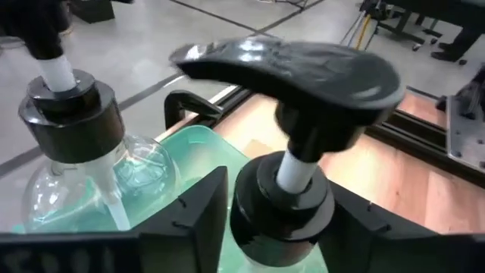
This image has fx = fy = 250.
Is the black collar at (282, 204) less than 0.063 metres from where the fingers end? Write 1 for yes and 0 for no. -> 1
